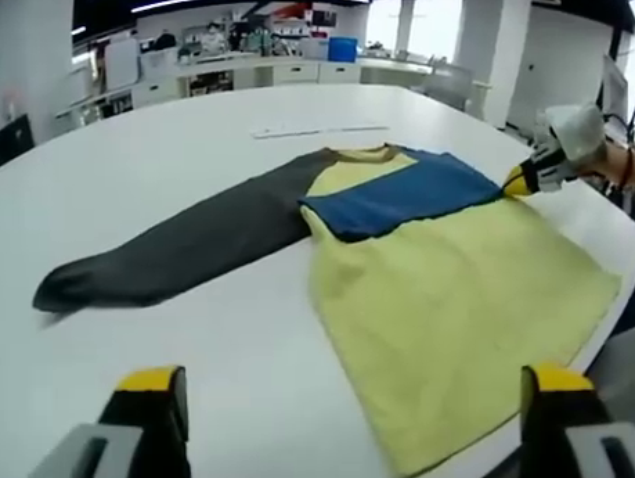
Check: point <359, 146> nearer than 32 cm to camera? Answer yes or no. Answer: No
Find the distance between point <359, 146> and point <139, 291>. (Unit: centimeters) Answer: 42.6 cm
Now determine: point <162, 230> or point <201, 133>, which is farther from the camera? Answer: Point <201, 133>
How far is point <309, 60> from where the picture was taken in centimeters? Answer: 237.9 cm
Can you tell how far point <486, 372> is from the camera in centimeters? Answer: 17.4 cm
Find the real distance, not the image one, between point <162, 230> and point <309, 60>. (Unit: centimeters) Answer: 266.4 cm
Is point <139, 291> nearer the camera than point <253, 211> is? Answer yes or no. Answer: Yes
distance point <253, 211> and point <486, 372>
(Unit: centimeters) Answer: 28.1 cm
